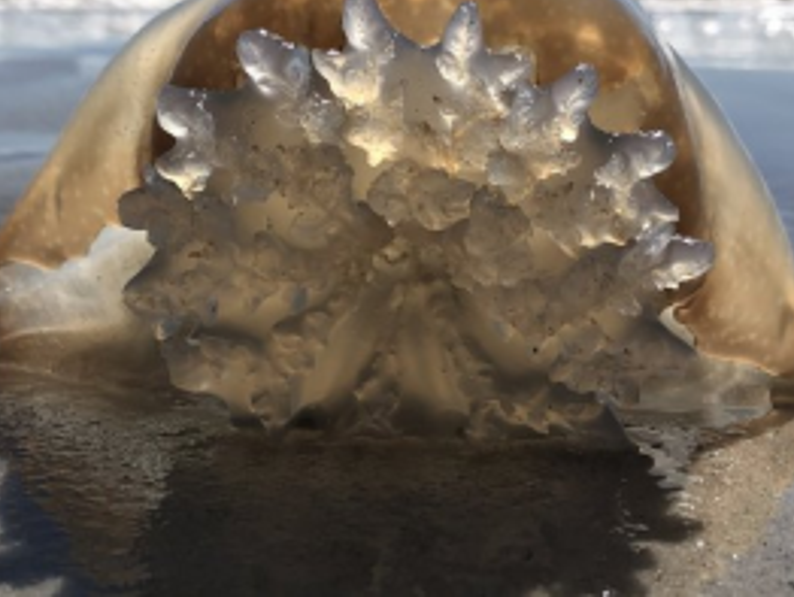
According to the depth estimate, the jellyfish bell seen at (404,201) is 456 millimeters from the camera.
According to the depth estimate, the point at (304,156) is 456 millimeters from the camera.
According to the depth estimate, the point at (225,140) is 460 millimeters from the camera.
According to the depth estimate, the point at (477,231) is 453 millimeters from the camera.
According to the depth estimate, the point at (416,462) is 492 millimeters from the camera.
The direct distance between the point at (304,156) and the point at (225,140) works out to 18 millimeters.
